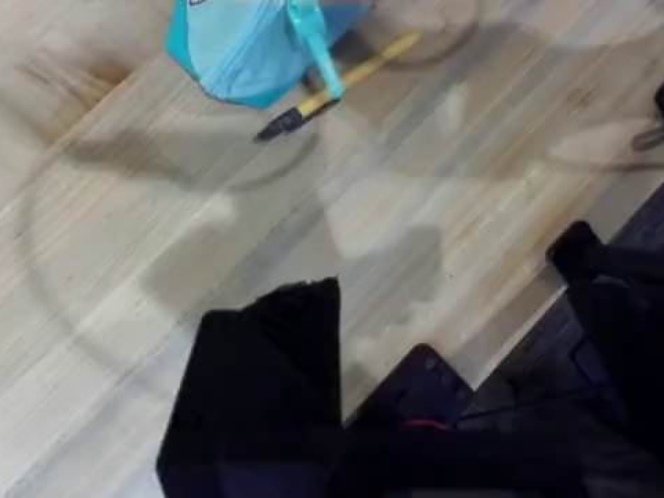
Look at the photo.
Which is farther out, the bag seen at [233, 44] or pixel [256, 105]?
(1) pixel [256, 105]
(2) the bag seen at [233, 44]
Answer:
1
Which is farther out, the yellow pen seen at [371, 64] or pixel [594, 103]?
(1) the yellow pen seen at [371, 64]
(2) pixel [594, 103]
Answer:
2
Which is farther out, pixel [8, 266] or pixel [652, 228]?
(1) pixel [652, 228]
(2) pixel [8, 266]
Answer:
1
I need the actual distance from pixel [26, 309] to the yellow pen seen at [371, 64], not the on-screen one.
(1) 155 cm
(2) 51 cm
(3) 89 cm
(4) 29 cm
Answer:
4
